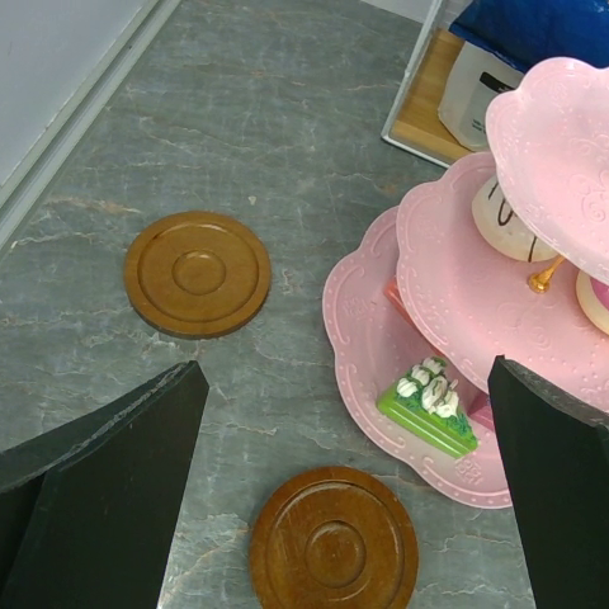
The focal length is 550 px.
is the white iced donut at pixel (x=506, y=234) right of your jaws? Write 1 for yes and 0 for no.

1

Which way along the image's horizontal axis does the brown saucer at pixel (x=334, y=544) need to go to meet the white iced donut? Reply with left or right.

right

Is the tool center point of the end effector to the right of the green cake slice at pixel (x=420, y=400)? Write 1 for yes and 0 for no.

0

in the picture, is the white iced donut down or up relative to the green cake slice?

up

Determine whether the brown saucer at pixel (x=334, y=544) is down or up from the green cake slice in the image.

down

